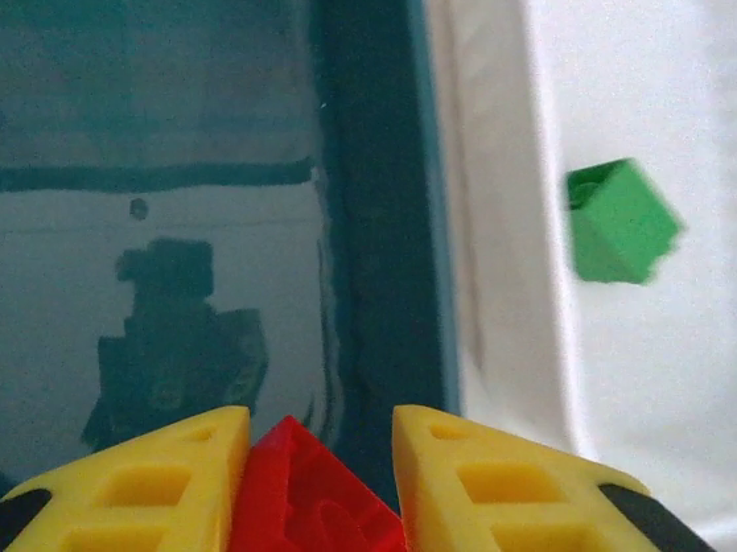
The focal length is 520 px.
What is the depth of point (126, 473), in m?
0.070
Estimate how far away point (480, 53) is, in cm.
19.0
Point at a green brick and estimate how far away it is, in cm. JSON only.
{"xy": [625, 227], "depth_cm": 19.7}
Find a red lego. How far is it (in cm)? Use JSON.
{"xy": [303, 502], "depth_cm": 7.8}
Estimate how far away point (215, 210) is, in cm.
18.8
